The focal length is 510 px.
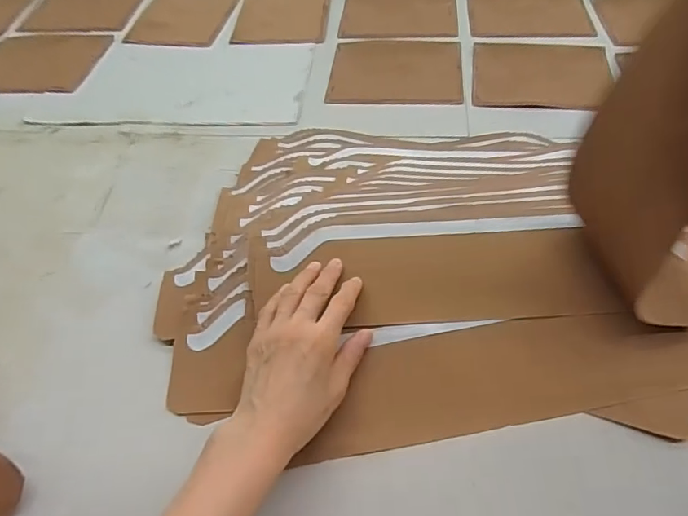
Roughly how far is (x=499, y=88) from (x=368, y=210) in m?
0.295

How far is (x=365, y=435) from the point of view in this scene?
0.410m

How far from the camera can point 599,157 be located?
40.9cm

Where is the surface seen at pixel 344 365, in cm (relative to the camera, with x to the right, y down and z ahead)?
(0.1, 8.3, 39.9)

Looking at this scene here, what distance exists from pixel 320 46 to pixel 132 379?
1.812ft

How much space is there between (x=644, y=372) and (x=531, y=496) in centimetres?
13.1

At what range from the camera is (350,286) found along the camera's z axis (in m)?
0.437

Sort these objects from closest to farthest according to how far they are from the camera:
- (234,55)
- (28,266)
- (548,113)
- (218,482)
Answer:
1. (218,482)
2. (28,266)
3. (548,113)
4. (234,55)

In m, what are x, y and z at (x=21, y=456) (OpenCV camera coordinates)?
(-0.238, 0.146, 0.397)

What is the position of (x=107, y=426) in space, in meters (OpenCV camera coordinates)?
(-0.186, 0.133, 0.418)

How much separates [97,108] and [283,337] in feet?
1.704

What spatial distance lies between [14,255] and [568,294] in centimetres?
55.2

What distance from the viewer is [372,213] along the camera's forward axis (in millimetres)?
501

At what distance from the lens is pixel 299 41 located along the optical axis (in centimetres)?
77.7

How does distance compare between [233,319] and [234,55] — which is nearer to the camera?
[233,319]

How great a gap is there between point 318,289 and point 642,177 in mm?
274

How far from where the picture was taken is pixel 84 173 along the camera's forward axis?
0.615 metres

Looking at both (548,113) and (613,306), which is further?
(548,113)

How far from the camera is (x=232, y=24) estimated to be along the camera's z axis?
2.660ft

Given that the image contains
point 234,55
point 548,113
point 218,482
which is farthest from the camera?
point 234,55

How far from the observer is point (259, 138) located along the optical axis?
2.072 ft

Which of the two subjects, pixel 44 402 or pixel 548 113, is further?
pixel 548 113

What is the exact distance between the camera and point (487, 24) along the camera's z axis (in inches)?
30.52
